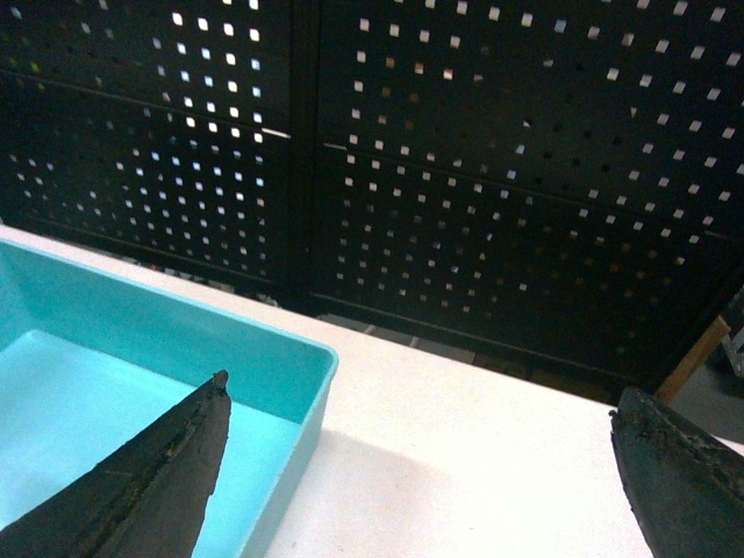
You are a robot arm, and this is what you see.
What's the straight-line gap from fingertip to the turquoise tub at (101, 349) (m)? No need to be exact. Number only. Answer: 0.43
